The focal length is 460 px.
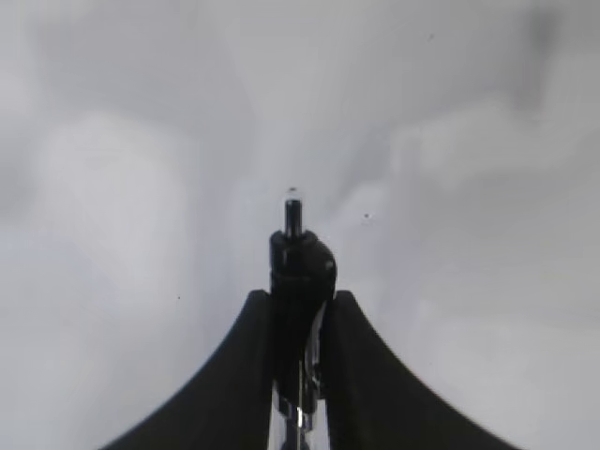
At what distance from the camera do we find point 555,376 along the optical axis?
0.190 meters

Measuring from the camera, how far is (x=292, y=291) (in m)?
0.106

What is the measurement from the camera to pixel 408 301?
0.177 meters

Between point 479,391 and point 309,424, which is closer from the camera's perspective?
point 309,424

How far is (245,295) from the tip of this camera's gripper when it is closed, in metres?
0.057

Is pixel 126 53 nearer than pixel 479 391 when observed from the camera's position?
Yes

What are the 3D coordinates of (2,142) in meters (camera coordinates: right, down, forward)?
(-0.098, -0.021, 0.152)

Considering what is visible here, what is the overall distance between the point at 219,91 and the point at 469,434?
0.396 ft

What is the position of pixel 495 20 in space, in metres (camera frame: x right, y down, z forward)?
(0.060, -0.058, 0.144)

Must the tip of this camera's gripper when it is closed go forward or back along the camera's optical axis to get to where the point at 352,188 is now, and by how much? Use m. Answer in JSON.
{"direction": "forward", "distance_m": 0.040}

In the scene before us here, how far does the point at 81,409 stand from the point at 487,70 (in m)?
0.199

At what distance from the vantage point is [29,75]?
0.146 meters

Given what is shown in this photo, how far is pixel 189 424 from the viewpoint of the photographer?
0.210 ft

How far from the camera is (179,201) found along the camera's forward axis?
161 millimetres

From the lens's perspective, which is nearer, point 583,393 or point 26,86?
point 26,86

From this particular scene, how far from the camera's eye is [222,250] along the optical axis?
16.8 centimetres

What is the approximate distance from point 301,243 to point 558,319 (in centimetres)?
13.1

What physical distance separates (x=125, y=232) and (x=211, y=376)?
0.101 metres

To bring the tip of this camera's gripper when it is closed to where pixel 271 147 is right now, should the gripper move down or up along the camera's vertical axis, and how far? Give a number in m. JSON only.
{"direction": "up", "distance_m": 0.046}

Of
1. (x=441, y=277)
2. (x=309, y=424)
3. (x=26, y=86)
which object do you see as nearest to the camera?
(x=309, y=424)

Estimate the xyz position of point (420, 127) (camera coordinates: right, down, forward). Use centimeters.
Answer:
(4.0, -2.7, 15.5)

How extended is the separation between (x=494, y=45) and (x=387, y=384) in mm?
117

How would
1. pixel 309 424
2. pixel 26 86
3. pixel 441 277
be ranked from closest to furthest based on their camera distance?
1. pixel 309 424
2. pixel 26 86
3. pixel 441 277

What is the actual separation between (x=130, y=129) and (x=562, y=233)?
0.157 metres

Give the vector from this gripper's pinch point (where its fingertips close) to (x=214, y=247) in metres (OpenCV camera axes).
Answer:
(-0.031, -0.011, 0.046)

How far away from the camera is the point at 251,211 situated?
0.163 m

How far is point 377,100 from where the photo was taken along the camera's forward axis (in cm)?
15.1
